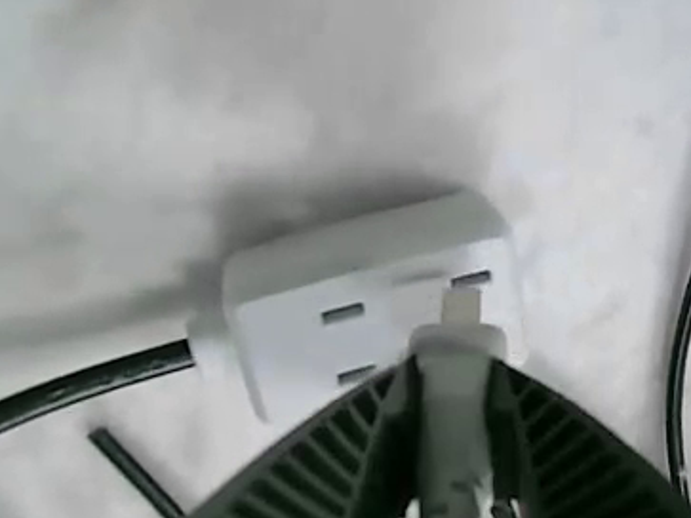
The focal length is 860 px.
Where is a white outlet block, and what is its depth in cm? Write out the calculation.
Location: (320, 309)
Opposite edges: (196, 357), (515, 268)
Apparent span = √((515 − 196)² + (357 − 268)²) = 331 px
True span ≈ 6.4 cm
Distance from the camera = focal length × true span / apparent span = 860 × 6.4 / 331 = 16.6 cm
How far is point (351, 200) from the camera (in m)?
0.164
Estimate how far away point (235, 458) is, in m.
0.176
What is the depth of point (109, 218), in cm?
15.3
